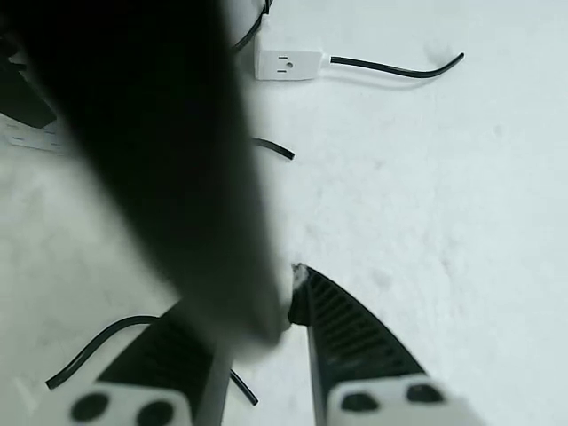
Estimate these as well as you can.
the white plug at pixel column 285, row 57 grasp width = 0.035m
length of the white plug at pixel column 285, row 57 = 0.050m
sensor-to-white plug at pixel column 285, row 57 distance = 0.293m
